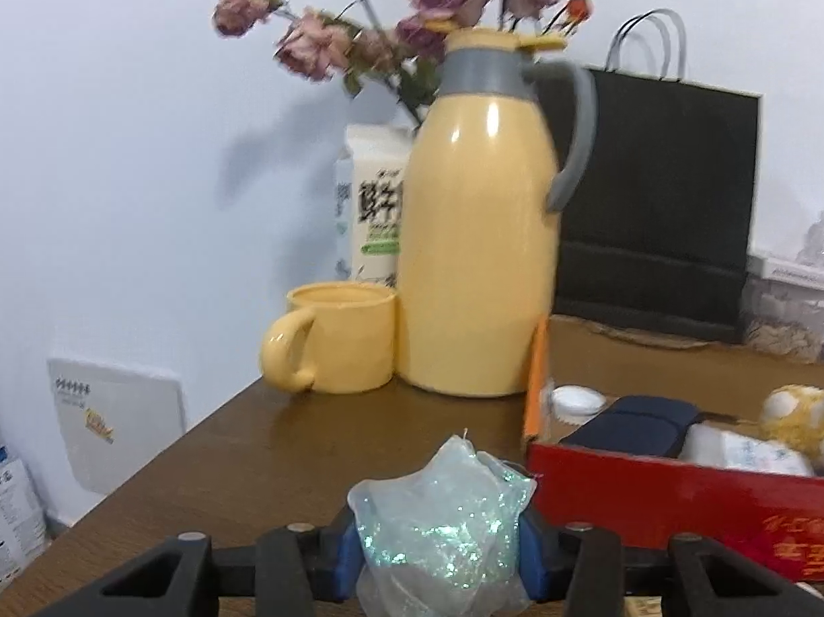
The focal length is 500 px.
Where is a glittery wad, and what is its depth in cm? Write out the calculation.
Position in the image: (438, 528)
Opposite edges: (363, 547), (516, 532)
Span in the image = √((516 - 363)² + (547 - 532)²) = 154 px
Physical span ≈ 3.9 cm
Distance = focal length × physical span / span in the image = 500 × 3.9 / 154 = 12.7 cm
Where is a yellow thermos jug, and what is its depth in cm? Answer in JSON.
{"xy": [487, 195], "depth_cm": 36.6}
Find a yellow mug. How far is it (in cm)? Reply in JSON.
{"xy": [334, 343], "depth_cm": 39.9}
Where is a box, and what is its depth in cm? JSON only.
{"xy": [823, 519], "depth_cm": 18.2}
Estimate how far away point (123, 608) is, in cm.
6.0
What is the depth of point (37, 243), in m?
0.78
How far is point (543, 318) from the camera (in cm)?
39.2
